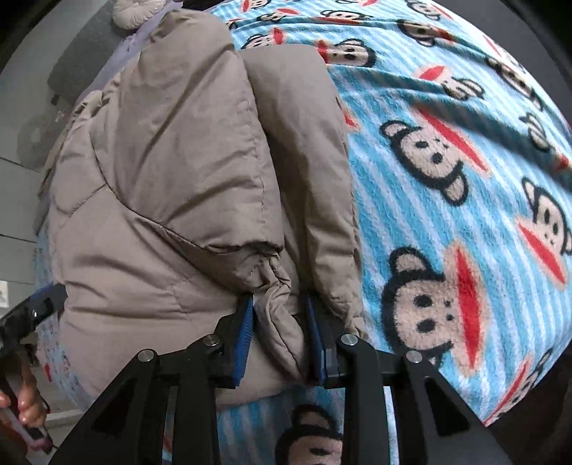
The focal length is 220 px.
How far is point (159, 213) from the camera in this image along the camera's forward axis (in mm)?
115

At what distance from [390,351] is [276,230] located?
9.5 centimetres

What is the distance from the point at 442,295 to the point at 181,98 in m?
0.21

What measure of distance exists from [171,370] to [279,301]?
0.195 feet

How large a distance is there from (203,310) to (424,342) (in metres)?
0.13

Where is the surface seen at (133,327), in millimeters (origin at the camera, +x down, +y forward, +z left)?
(53, 110, 94)

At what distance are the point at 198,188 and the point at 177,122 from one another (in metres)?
0.06

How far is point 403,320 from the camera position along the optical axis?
109mm

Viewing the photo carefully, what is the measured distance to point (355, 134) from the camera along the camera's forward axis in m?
0.15

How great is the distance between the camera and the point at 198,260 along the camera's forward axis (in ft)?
0.37

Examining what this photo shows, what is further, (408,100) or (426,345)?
(408,100)

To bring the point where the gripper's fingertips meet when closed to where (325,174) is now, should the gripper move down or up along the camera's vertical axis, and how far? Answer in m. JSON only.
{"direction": "up", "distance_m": 0.071}

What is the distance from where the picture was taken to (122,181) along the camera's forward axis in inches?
4.89

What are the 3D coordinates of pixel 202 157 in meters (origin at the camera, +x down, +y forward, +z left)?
(-0.047, 0.107, 0.043)

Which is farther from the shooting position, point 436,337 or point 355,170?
point 355,170

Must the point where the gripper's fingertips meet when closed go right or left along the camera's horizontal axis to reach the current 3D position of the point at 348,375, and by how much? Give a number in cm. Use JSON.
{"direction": "right", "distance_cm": 2.3}

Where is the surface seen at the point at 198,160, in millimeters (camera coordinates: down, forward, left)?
(-45, 107, 45)

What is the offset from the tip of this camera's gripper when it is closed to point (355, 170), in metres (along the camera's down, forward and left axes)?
(-0.089, 0.014, -0.051)

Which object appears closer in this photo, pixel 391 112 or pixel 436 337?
pixel 436 337

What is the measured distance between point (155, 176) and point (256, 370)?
128 mm

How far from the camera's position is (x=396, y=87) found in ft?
0.46

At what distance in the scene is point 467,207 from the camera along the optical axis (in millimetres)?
107

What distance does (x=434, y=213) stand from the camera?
0.12 m

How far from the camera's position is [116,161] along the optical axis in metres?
0.12

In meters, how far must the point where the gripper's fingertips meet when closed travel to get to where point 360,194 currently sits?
0.09
